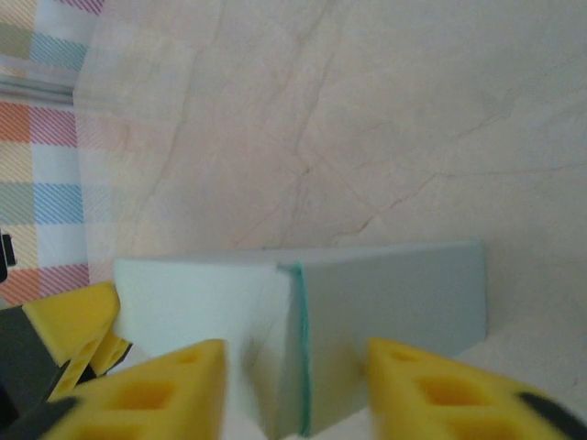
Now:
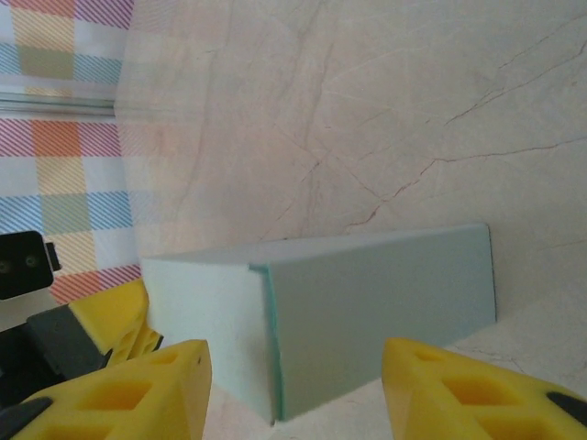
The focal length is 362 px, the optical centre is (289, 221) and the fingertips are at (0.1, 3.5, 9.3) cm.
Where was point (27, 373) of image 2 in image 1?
out of view
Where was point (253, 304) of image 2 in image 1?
[275, 307]
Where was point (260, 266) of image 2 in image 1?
[292, 267]
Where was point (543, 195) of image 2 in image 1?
[543, 216]
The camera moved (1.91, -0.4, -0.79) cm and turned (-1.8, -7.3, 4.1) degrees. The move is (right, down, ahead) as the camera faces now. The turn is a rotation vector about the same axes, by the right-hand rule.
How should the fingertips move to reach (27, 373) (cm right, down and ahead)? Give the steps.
In image 1: out of view, so can't triangulate
Depth by eye ≈ 20.4 cm
Right of the camera ≈ -14.9 cm
Down from the camera ≈ 8.7 cm
Offset = (right, down, depth) − fingertips = (-14.9, 8.7, 20.4) − (0.1, 3.5, 9.3) = (-15.0, 5.2, 11.1) cm
Between the fingers? no
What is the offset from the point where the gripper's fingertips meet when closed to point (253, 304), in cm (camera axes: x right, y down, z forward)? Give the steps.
In image 1: (275, 307)
Lens distortion: small
With the camera's turn undone = (275, 307) rotated by (1.8, 7.3, -4.1) degrees = (327, 295)
Shift in x = 327 − 253 = 74 px
Pixels from centre = 327 − 289 = 38 px
Depth = (focal length × move right − pixels from centre × move ahead) ÷ shift = (362 × 1.91 − 38 × (-0.79)) ÷ 74 = (691.42 − (-30.02)) ÷ 74 = 721.44 ÷ 74 = 9.7 cm
Right of the camera = (x − centre x) × depth ÷ focal length = (253 − 289) × 9.7 ÷ 362 = -1.0 cm
Down from the camera = (y − centre y) × depth ÷ focal length = (304 − 221) × 9.7 ÷ 362 = 2.2 cm
Offset = (right, down, depth) − fingertips = (-1.0, 2.2, 9.7) − (0.1, 3.5, 9.3) = (-1.1, -1.3, 0.4) cm
Between the fingers? maybe
